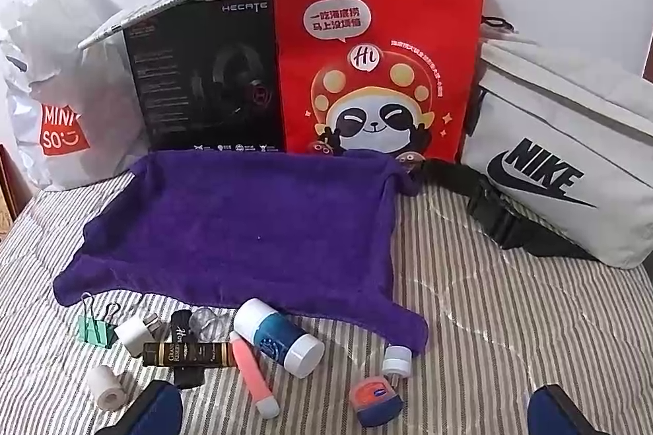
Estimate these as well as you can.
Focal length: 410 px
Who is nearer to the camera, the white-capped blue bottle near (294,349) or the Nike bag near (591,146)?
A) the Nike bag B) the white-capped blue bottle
B)
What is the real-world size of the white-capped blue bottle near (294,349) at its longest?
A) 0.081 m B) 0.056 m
A)
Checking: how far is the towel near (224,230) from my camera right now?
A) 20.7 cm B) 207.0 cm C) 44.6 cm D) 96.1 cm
C)
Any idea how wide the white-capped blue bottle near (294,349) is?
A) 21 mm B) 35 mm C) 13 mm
B)
